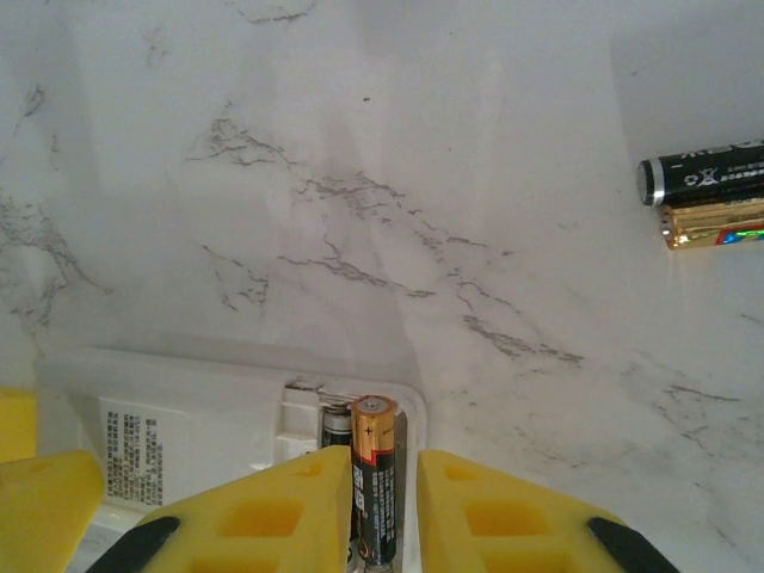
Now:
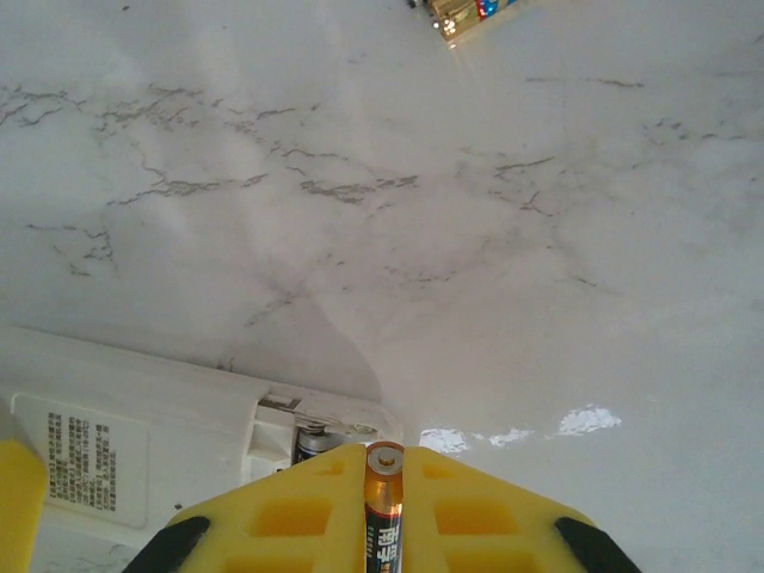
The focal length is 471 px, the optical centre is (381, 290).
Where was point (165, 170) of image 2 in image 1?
[342, 250]
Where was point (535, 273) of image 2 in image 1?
[670, 503]
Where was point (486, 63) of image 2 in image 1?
[700, 281]
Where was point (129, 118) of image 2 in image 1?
[329, 193]
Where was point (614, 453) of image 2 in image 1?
out of view
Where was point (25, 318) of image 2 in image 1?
[167, 321]
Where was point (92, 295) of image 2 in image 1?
[231, 328]
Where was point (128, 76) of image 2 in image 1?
[343, 157]
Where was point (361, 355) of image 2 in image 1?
hidden
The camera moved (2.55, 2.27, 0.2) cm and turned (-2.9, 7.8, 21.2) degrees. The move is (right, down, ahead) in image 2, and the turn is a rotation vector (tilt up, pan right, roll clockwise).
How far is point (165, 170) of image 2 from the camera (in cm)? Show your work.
Same point in image 1: (342, 250)
Lens distortion: small
Corrected for the turn = (342, 250) rotated by (2.9, -7.8, -21.2) degrees = (261, 254)
Disparity in x = 261 - 165 = 96 px
Pixels from centre = 261 - 381 = -120 px
Depth = (focal length * move right - pixels from centre * move ahead) / disparity = (471 * 2.55 - (-120) * 0.2) / 96 = (1201.05 - (-24)) / 96 = 1225.05 / 96 = 12.8 cm
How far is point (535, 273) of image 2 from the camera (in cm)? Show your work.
Same point in image 1: (670, 503)
Lens distortion: small
Corrected for the turn = (670, 503) rotated by (2.9, -7.8, -21.2) degrees = (632, 364)
Disparity in x = 632 - 535 = 97 px
Pixels from centre = 632 - 381 = 251 px
Depth = (focal length * move right - pixels from centre * move ahead) / disparity = (471 * 2.55 - 251 * 0.2) / 97 = (1201.05 - 50.2) / 97 = 1150.85 / 97 = 11.9 cm
